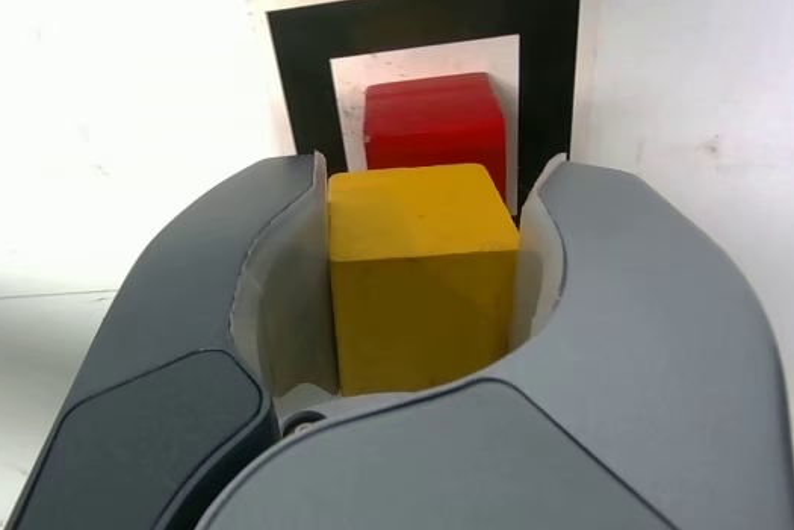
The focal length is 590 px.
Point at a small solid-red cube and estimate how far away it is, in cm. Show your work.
Position in the image: (440, 120)
Edge pixels: (365, 137), (505, 137)
Size in the image = 505 - 365 = 140 px
Real size ≈ 3.9 cm
Distance = focal length × real size / size in the image = 590 × 3.9 / 140 = 16.4 cm
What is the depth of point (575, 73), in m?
0.19
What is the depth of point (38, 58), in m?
0.20
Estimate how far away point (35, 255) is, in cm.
25.7
